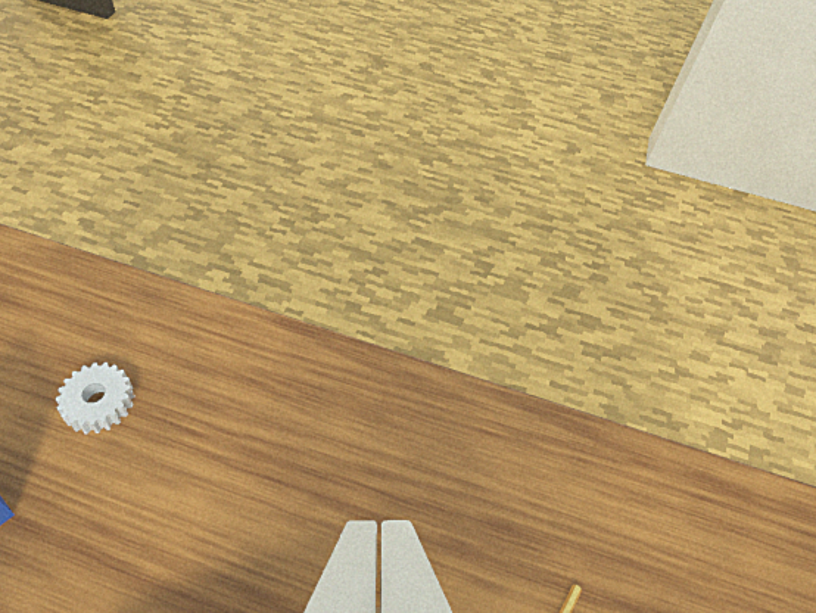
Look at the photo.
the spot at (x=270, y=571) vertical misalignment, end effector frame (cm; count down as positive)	6.9
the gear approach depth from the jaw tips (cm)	14.5
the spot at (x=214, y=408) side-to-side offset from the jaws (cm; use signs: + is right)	-7.4
